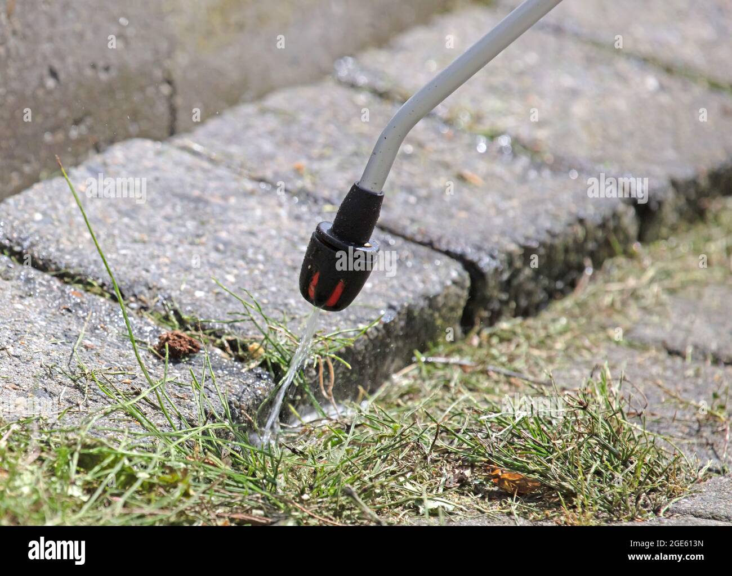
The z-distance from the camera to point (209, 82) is 83.5 centimeters.
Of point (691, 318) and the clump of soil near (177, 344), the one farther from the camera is point (691, 318).
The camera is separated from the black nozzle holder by 55.3 centimeters.
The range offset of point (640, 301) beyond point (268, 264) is 12.4 centimeters.
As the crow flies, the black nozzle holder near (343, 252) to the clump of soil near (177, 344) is 10.8 centimeters.
